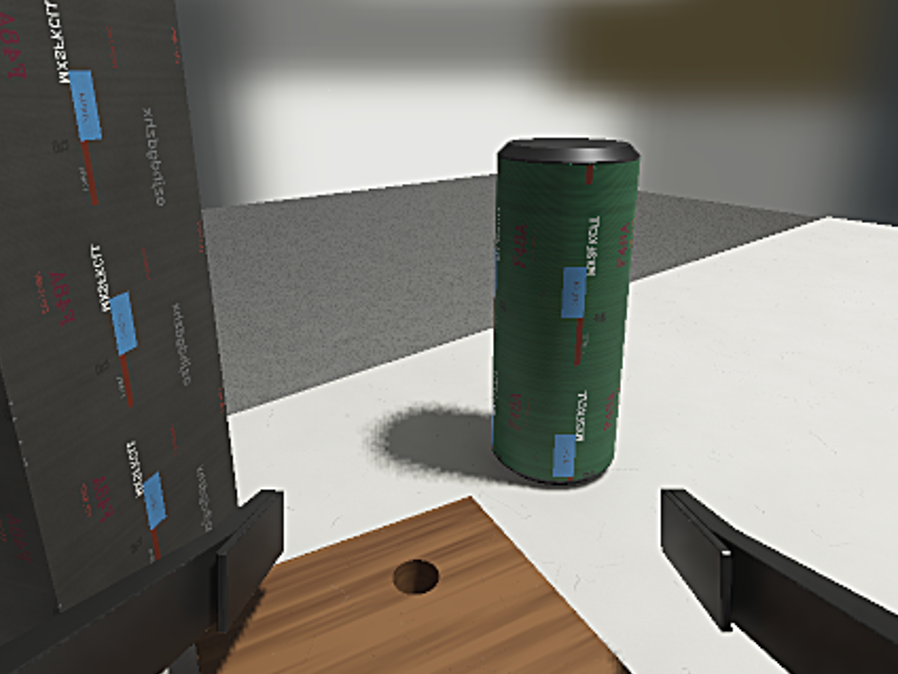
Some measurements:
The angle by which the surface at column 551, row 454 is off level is 90°.
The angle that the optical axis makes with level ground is 23°.
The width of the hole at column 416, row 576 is 0.5 in.
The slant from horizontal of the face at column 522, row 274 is 90°.
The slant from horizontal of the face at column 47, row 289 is 90°.
